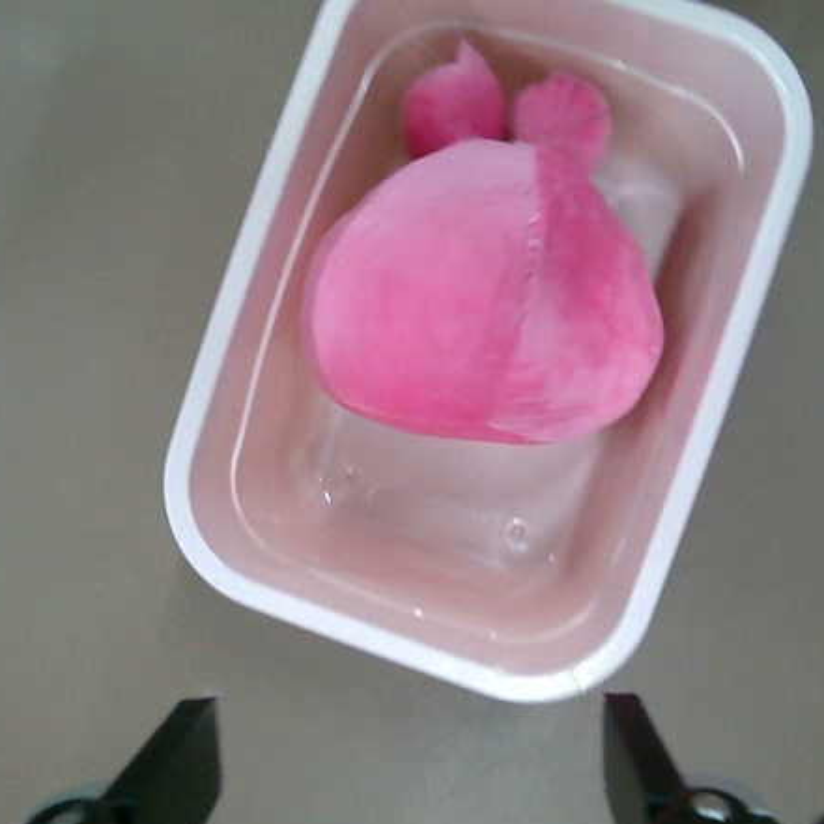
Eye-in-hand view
Q1. Where does the box seen at (501,570) sit laterally compared with the fingertips?
A) left: 4.1 cm
B) right: 4.1 cm
A1. B

Q2. How far must the end effector move forward until its tips are level with the box seen at (501,570)?
A) 5.7 cm
B) 28.8 cm
C) 16.8 cm
D) 9.8 cm
A2. B

